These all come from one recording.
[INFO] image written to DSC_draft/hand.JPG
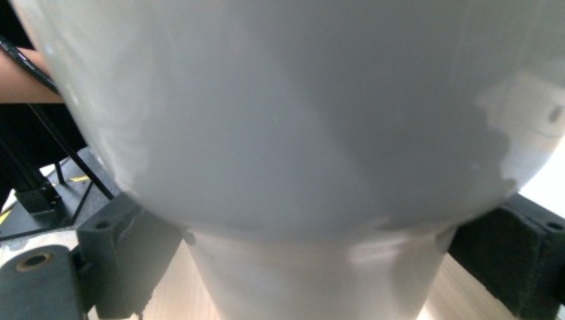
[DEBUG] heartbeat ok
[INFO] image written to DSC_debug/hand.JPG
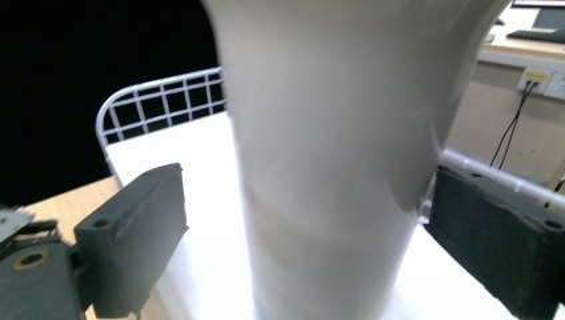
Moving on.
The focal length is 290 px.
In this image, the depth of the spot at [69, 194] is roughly 549mm.
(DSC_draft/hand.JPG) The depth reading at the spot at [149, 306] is 183mm.
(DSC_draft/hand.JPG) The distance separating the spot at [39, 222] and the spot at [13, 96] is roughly 1244mm.
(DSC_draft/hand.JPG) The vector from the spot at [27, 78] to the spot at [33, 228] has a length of 1242mm.
